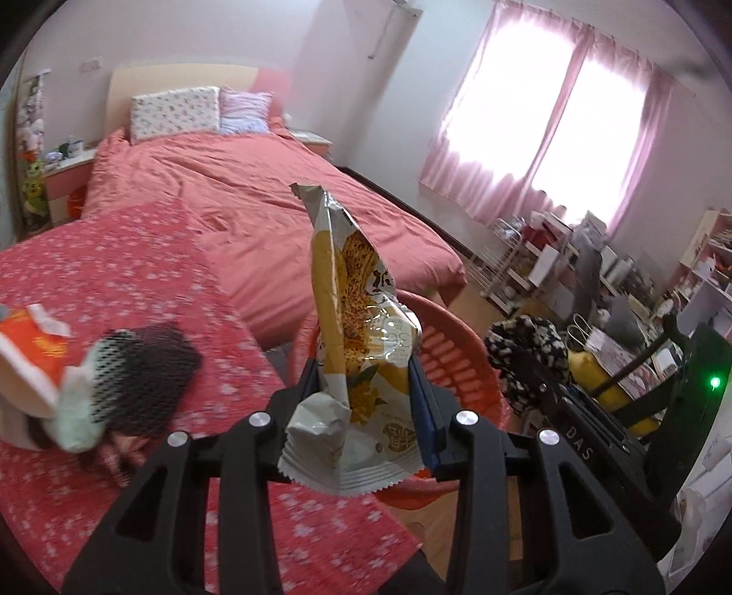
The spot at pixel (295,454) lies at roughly 0.069 m from the camera.
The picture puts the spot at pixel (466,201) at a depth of 2.229 m.
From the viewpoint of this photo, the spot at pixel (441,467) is 0.062 m away.
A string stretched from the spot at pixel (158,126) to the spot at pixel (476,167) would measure 2.455 m.
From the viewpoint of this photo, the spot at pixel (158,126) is 1.177 m away.
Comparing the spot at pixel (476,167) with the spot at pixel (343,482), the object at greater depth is the spot at pixel (476,167).
